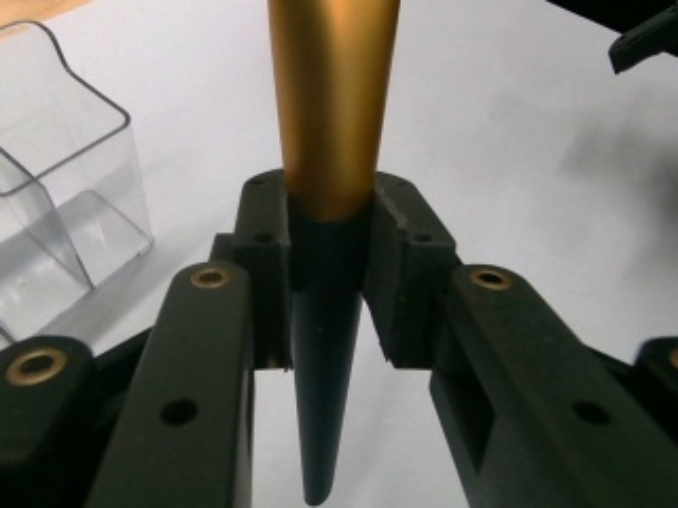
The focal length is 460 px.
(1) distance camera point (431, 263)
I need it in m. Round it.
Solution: Around 0.09 meters
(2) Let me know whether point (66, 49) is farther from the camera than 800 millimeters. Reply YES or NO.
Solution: NO
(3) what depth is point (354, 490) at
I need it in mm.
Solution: Around 199 millimeters
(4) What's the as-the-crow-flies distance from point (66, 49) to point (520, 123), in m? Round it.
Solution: Around 0.35 meters
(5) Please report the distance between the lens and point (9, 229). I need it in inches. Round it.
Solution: Around 6 inches
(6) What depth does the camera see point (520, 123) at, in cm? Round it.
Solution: Around 37 centimeters
